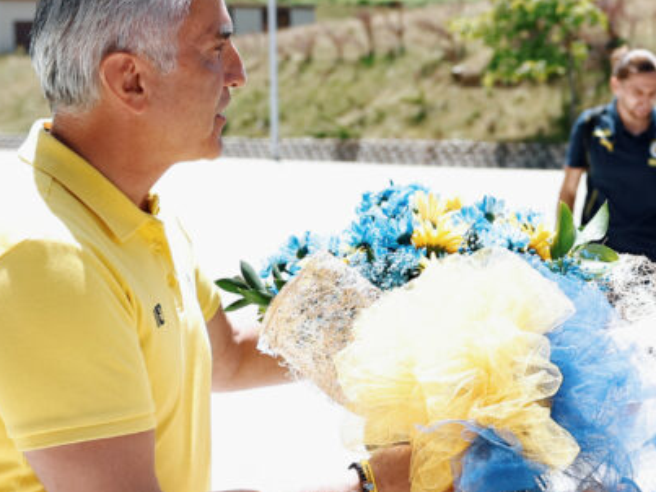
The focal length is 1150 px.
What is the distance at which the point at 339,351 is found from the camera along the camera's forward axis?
6.47 feet

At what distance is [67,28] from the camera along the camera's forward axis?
5.85 ft

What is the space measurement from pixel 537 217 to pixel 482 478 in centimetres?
70

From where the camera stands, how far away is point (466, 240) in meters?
2.18

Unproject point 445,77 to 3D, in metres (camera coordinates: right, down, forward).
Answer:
(3.72, -5.35, 36.39)

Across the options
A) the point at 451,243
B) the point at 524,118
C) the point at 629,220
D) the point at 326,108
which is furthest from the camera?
the point at 326,108

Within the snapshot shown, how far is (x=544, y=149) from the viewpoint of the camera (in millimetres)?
29529

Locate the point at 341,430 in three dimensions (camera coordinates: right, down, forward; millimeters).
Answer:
(23, 318, 1982)

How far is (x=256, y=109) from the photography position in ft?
126

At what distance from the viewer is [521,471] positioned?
5.80 ft

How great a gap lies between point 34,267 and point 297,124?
3582cm

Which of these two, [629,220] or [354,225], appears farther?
[629,220]

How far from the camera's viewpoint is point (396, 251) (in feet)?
7.04

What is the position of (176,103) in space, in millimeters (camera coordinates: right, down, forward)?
(-237, -224, 1841)

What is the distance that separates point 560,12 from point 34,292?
30.7 metres

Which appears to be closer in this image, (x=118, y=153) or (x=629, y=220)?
(x=118, y=153)

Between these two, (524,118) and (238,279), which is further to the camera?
(524,118)

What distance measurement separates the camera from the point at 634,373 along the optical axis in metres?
1.87

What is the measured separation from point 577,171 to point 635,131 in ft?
1.43

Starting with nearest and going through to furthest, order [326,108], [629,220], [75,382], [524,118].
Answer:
[75,382] < [629,220] < [524,118] < [326,108]

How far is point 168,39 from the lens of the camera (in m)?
1.80

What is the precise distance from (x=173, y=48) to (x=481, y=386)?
71 centimetres

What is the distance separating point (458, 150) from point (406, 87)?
676cm
